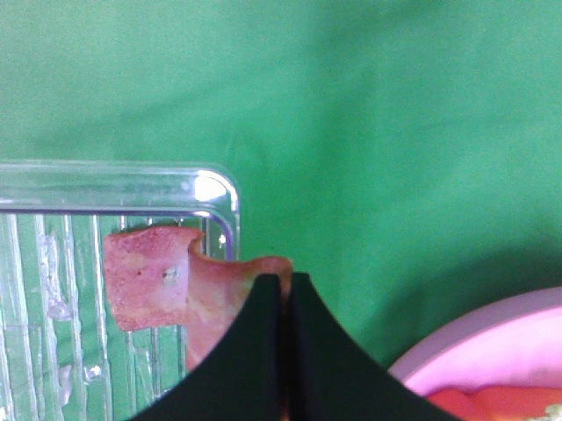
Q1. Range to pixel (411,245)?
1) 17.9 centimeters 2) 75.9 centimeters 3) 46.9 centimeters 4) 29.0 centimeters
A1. 1)

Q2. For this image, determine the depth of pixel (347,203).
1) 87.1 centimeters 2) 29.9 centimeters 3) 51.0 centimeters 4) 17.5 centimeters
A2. 4)

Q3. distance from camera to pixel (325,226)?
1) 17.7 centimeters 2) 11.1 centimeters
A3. 1)

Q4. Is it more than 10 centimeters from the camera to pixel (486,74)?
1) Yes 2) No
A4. 1)

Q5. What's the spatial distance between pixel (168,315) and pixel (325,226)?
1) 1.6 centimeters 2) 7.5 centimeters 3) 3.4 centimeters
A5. 2)

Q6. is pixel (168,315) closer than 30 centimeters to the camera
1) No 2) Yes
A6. 2)

